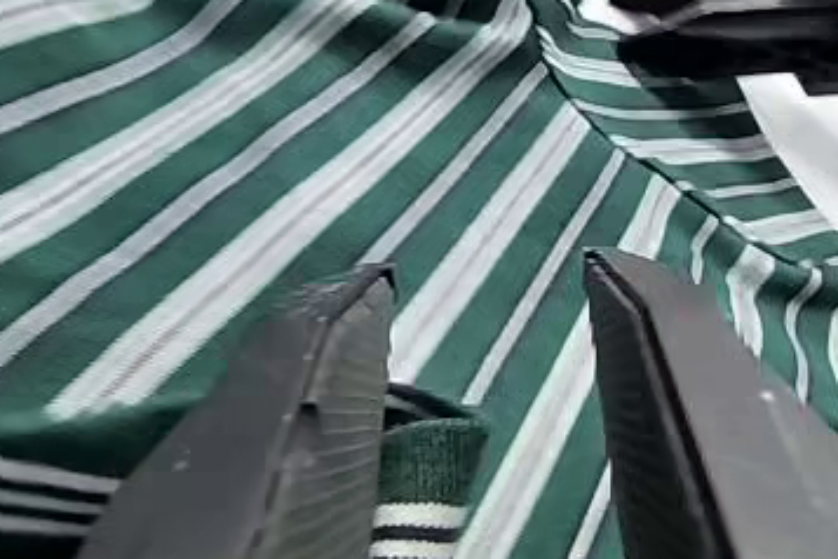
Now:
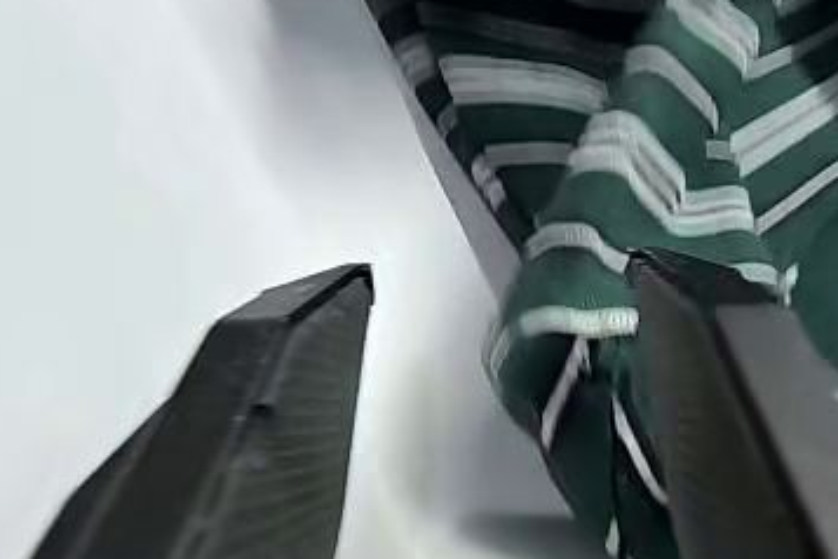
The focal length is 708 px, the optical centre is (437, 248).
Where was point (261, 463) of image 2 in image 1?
on the gripper
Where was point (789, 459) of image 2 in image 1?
on the gripper
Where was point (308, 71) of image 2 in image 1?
out of view
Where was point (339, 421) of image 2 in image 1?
on the gripper
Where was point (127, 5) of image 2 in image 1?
out of view
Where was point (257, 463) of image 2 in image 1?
on the gripper
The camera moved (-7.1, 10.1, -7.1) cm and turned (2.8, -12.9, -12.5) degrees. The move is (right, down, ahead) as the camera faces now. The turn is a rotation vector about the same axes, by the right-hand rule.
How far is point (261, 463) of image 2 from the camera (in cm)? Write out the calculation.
In image 1: it moves with the camera, so can't triangulate
Estimated depth ≈ 6.2 cm
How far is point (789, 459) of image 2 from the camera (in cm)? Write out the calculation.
In image 1: it moves with the camera, so can't triangulate
Estimated depth ≈ 5.7 cm
